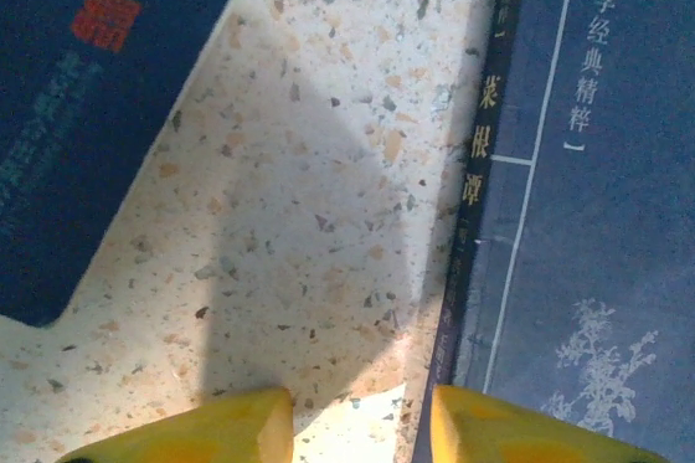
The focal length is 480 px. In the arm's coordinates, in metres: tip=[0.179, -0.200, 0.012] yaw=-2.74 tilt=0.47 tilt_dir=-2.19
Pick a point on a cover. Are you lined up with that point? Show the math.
Cover: pixel (626, 186)
Where the gripper would land: (351, 400)
Gap right in the picture ≈ 0.052 m
Gap up in the picture ≈ 0.042 m
Picture right, in the arm's axes = (cos(yaw), sin(yaw)) = (cos(-2.74), sin(-2.74)) = (-0.920, -0.391)
Picture up, in the arm's axes = (-sin(yaw), cos(yaw)) = (0.391, -0.920)
Move = gap right × picture right + gap up × picture up = 0.052 × (-0.920, -0.391) + 0.042 × (0.391, -0.920) = (-0.031, -0.059) m
Goal = tip + move = (0.179, -0.200) + (-0.031, -0.059) = (0.148, -0.259) m
Distance to move = √((-0.031)² + (-0.059)²) = 0.067 m
Lined up (within 0.02 m)? 0.067 ≥ 0.02, so no
